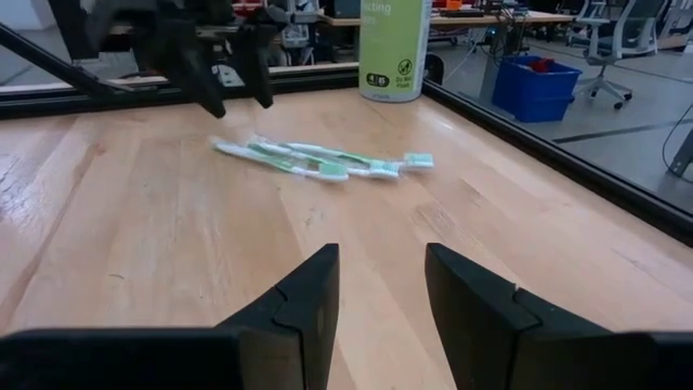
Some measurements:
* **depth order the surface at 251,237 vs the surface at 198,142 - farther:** the surface at 198,142
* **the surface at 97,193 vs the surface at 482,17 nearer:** the surface at 97,193
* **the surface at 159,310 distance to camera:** 22.5 centimeters
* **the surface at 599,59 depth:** 291.8 centimeters
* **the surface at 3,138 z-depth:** 43.5 centimeters
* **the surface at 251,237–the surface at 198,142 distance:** 20.9 centimeters
